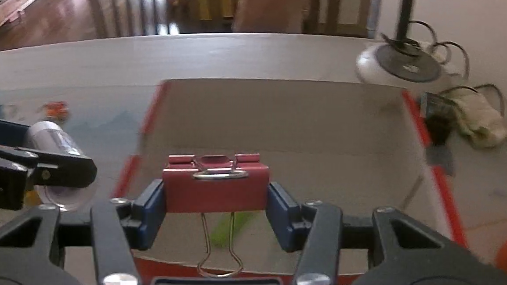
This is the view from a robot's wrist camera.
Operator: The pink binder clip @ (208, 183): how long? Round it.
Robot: Approximately 4 cm.
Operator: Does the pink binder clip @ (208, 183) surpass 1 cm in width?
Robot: Yes
